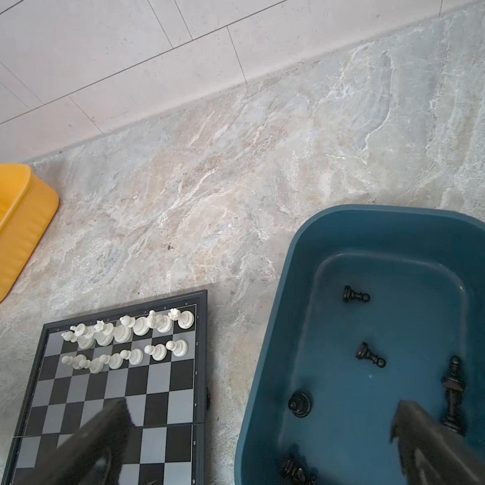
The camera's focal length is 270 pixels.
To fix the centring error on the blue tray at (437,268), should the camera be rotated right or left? right
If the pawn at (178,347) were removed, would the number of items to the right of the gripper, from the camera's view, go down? no
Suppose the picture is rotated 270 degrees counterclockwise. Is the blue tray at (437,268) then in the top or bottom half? bottom
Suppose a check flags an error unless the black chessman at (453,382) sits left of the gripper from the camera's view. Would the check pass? no
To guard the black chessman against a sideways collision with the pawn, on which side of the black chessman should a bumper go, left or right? left
